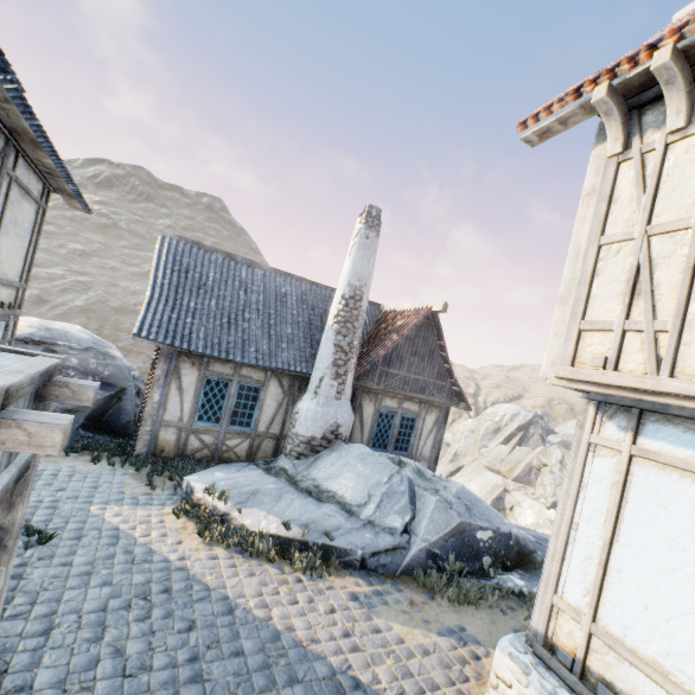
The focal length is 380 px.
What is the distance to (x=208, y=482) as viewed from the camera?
27.8 feet

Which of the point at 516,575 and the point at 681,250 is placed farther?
the point at 516,575

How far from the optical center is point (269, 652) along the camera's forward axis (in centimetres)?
452

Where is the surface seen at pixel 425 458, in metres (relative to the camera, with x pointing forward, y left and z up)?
(12.73, -2.65, -3.79)

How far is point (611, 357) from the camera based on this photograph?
11.5ft

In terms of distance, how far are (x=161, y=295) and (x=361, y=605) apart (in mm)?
8440

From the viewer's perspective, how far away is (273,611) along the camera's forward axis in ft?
17.2

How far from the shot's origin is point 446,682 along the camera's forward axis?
4652mm

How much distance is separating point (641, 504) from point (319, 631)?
425cm

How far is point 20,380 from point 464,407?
12.1m

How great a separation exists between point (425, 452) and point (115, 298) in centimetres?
4627

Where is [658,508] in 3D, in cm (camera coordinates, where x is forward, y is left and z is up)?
(339, -287, -149)

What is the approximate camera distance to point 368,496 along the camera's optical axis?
8.26 meters

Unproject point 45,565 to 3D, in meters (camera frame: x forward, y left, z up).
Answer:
(5.19, 4.11, -2.98)

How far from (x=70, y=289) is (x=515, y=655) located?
51422mm

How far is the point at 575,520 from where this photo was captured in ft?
13.2

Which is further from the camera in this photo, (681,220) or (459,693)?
(459,693)

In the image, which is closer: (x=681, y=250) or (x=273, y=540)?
(x=681, y=250)

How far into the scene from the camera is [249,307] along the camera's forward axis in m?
11.2

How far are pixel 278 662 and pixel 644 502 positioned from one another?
438 centimetres

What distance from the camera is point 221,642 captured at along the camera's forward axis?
4.52 metres

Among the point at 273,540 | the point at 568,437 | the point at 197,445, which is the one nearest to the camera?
the point at 273,540

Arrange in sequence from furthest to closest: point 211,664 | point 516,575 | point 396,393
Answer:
1. point 396,393
2. point 516,575
3. point 211,664
